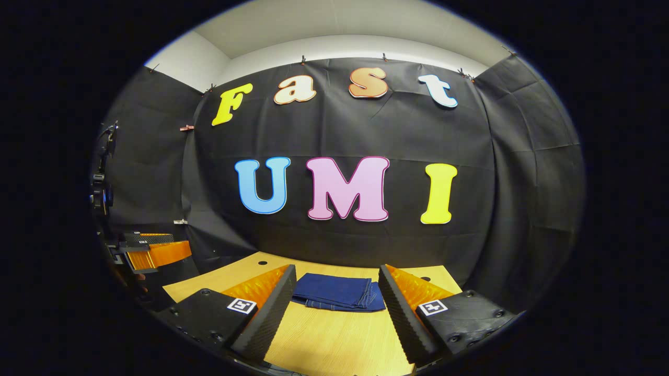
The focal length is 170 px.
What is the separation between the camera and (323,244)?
2.535 feet

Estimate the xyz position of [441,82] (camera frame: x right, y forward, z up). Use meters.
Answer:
(0.669, 0.678, 0.781)

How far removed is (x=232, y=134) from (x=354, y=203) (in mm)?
823

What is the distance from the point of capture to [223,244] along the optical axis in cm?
82.9

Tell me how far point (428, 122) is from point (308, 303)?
40.11 inches

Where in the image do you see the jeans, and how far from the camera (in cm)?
[337, 291], 51.8 cm

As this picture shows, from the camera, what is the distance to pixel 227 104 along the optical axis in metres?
0.824

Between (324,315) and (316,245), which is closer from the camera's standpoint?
(324,315)

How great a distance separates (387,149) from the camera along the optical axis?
2.309 ft

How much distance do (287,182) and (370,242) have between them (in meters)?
0.493

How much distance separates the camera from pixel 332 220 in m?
0.737

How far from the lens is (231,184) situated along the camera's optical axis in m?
0.806

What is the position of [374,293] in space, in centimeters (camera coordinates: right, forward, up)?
(14.5, 50.9, -42.7)

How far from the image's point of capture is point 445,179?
2.148 feet

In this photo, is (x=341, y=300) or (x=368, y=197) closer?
(x=341, y=300)

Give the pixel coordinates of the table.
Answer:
(334, 339)

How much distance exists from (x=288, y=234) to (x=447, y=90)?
1.328 m

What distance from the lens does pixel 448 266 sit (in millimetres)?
662
